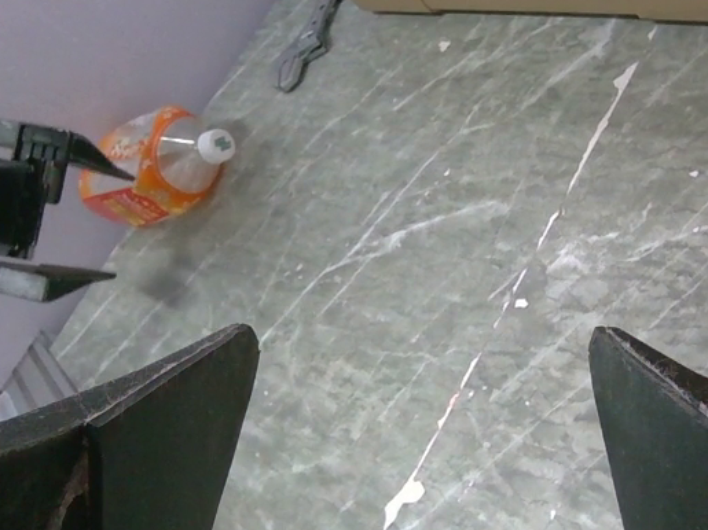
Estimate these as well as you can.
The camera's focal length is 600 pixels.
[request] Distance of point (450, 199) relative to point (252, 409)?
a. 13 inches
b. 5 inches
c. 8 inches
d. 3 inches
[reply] c
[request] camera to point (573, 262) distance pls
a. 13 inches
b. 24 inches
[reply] a
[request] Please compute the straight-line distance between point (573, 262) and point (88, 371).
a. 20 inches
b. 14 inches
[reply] a
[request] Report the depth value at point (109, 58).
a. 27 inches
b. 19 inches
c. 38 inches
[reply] a
